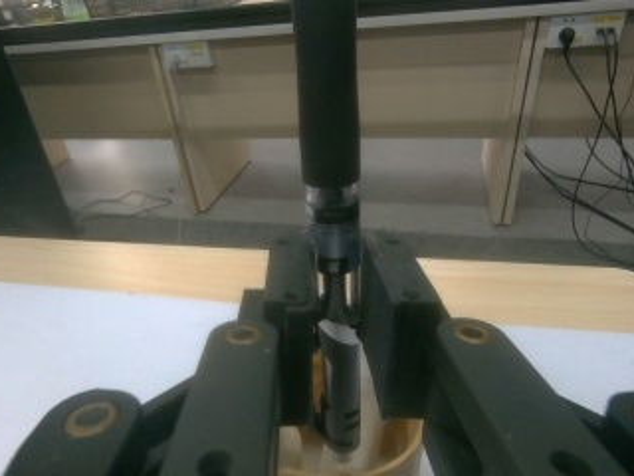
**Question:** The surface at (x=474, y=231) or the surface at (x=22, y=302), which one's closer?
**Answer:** the surface at (x=22, y=302)

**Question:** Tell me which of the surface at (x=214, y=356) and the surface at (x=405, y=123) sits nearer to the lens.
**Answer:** the surface at (x=214, y=356)

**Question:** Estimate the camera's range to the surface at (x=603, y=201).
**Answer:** 1.67 metres

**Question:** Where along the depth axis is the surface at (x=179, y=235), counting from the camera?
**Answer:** 1.67 metres

